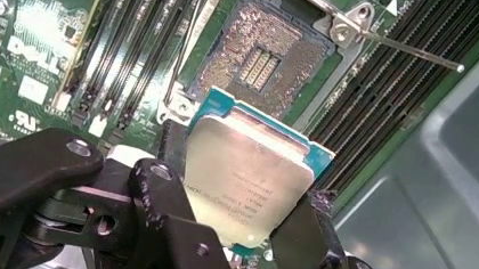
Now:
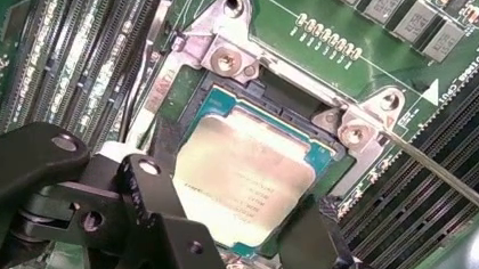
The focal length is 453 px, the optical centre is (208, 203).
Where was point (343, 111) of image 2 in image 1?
[334, 17]
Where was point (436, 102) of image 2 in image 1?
[395, 13]
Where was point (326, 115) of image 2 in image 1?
[322, 22]
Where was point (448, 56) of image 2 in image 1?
out of view
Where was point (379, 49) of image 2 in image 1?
out of view
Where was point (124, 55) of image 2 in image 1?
out of view
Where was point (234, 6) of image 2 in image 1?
out of view
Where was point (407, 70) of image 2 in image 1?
out of view
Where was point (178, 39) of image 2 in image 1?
out of view
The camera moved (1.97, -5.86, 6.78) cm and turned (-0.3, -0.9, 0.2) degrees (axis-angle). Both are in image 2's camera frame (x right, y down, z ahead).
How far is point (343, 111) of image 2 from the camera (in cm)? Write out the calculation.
Same point in image 1: (334, 17)
Lens distortion: small
Without the rotation = (334, 17) rotated by (0.3, 0.9, -0.2) degrees = (341, 13)
Disparity in y = 13 - 111 = -98 px
Pixels from centre = 13 - 203 = -190 px
Depth = (focal length × move down - pixels from centre × move ahead) / disparity = (453 × (-5.86) - (-190) × 6.78) / (-98) = (-2654.58 - (-1288.2)) / (-98) = -1366.38 / (-98) = 13.9 cm
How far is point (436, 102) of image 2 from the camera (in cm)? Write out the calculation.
Same point in image 1: (395, 13)
Lens distortion: small
Without the rotation = (395, 13) rotated by (0.3, 0.9, -0.2) degrees = (403, 8)
Disparity in y = 8 - 102 = -94 px
Pixels from centre = 8 - 203 = -195 px
Depth = (focal length × move down - pixels from centre × move ahead) / disparity = (453 × (-5.86) - (-195) × 6.78) / (-94) = (-2654.58 - (-1322.1)) / (-94) = -1332.48 / (-94) = 14.2 cm
